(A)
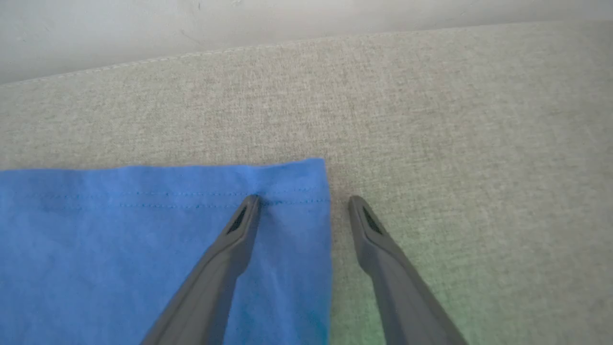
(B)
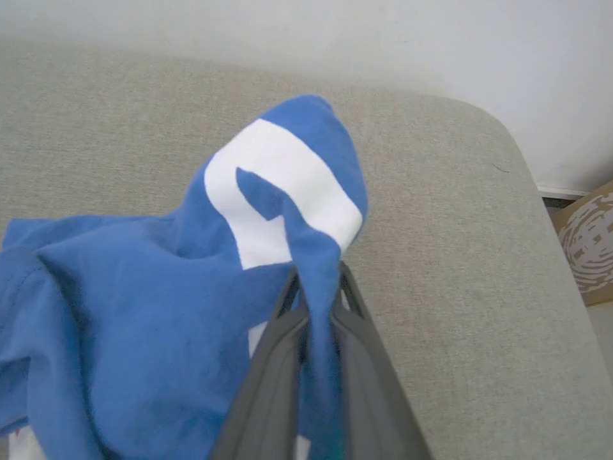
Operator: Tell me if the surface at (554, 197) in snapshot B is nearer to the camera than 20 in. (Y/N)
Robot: N.
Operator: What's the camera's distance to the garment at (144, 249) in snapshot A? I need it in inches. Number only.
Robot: 4.1
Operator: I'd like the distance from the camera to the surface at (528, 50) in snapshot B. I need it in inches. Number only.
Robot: 16.9
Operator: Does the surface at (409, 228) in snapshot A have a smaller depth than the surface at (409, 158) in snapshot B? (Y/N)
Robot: Y.
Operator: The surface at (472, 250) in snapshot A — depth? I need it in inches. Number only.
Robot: 3.9
